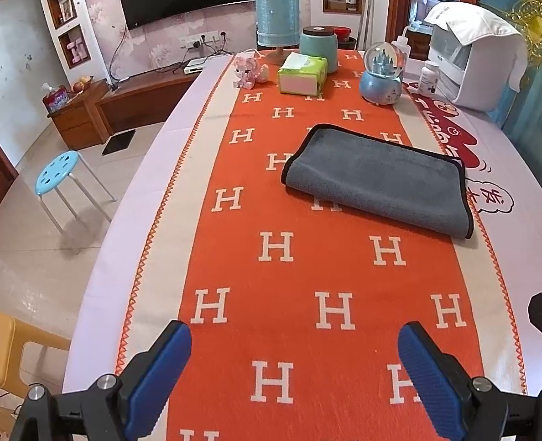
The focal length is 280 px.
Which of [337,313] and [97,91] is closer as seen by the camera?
[337,313]

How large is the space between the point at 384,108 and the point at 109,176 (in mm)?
1877

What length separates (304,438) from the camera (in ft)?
0.724

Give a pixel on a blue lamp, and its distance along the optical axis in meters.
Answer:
(278, 18), 0.680 meters

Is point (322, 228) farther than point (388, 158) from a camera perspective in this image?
No

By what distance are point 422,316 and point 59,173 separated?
154.4 centimetres

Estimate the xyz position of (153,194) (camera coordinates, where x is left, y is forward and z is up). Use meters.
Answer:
(0.209, 0.469, 0.049)

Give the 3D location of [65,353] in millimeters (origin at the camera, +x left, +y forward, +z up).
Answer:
(1015, 969, -597)

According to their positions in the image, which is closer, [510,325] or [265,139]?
[510,325]

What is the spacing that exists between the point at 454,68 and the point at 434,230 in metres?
0.529

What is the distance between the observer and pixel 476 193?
0.407 m

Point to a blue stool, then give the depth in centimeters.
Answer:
(58,174), 111.5 centimeters

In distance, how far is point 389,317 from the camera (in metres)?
0.294

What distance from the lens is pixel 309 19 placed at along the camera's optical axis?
1.734 metres

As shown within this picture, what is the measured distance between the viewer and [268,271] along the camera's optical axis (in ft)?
1.152

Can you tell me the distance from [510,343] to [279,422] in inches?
12.29

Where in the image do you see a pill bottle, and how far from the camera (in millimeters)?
(430,75), 587 millimeters

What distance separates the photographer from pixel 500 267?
0.313m

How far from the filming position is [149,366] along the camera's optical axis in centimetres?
7.7

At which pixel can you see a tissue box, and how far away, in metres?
(302, 73), 0.600 metres

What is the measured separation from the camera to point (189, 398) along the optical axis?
0.843 feet

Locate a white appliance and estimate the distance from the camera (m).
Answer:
(471, 62), 0.482 m

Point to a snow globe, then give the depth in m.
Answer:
[382, 75], 0.550 m
